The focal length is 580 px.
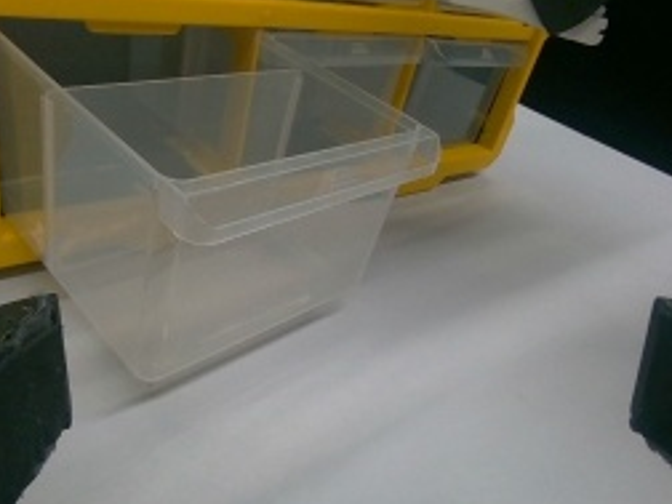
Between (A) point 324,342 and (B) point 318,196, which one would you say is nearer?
(B) point 318,196

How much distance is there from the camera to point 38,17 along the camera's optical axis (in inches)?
7.95

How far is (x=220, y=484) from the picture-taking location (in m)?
0.189

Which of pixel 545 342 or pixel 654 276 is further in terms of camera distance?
pixel 654 276

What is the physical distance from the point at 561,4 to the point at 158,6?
0.150 m

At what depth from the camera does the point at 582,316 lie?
1.123 feet

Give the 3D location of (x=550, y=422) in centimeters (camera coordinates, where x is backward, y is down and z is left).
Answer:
(-25.8, 7.5, -9.4)

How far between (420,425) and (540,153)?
420 millimetres

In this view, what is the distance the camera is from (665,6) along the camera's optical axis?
81.6cm

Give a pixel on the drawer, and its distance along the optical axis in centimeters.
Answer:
(233, 209), 16.0 centimeters

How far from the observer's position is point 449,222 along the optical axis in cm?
40.4

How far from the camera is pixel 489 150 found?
47.2cm

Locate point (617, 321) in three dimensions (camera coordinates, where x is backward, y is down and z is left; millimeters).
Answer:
(-346, 41, -163)

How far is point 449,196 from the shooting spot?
17.39 inches

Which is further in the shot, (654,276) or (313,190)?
(654,276)

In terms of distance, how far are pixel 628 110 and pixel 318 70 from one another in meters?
0.762

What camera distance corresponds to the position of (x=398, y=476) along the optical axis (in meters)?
0.212

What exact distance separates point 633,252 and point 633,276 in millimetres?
41
